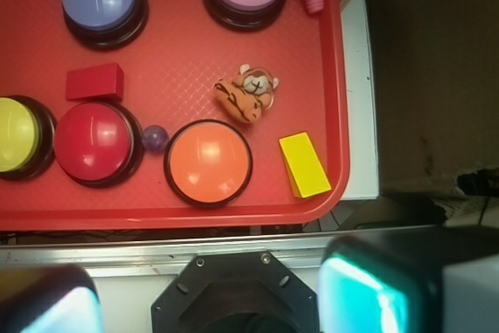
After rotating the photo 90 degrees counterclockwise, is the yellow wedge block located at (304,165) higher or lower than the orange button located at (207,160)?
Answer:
Higher.
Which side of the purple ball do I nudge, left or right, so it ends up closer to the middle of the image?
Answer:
Left.
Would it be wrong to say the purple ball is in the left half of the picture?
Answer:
No.
